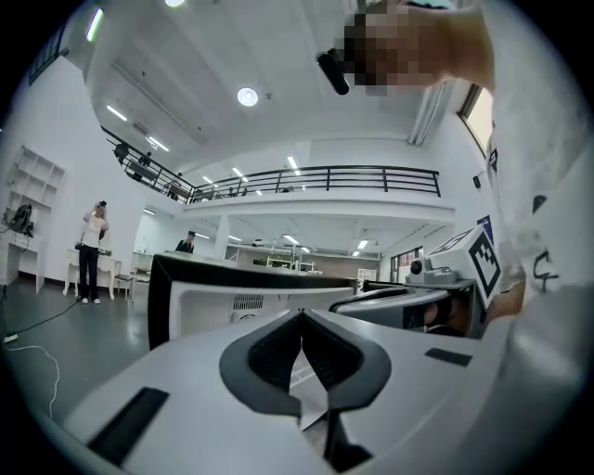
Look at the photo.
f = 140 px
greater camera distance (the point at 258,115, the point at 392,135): point at 258,115
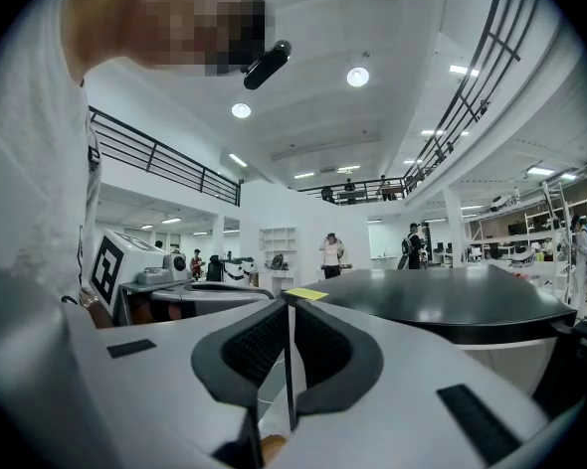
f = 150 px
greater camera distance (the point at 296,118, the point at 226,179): point at 226,179
